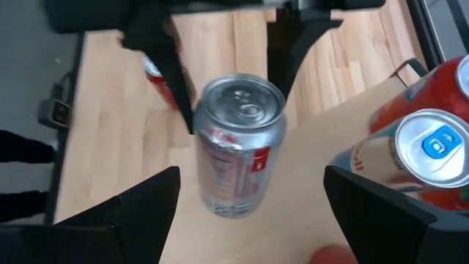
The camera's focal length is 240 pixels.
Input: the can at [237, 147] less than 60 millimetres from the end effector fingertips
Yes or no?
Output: yes
